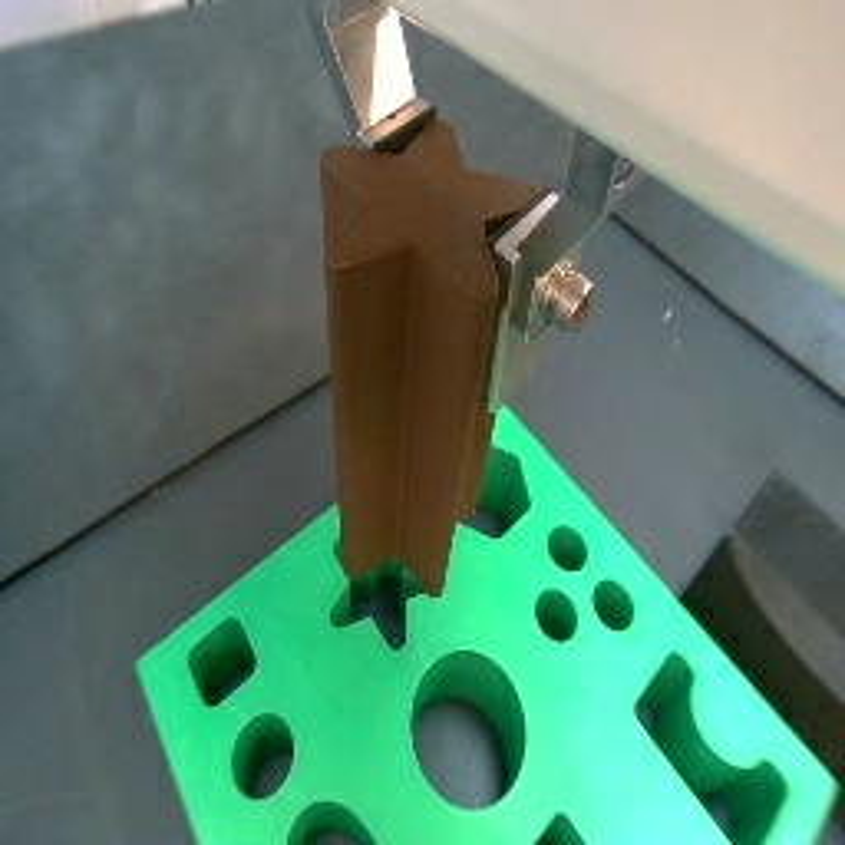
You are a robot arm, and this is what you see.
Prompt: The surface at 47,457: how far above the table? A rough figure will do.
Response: About 37 mm

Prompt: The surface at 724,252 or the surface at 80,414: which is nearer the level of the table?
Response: The surface at 724,252

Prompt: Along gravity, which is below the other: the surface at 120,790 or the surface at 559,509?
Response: The surface at 120,790

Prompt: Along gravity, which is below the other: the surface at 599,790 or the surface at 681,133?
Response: The surface at 599,790

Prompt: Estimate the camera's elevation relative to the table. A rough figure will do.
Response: About 292 mm

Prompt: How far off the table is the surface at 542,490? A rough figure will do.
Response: About 49 mm

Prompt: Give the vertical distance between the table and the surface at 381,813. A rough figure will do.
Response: About 49 mm

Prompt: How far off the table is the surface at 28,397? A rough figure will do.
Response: About 60 mm

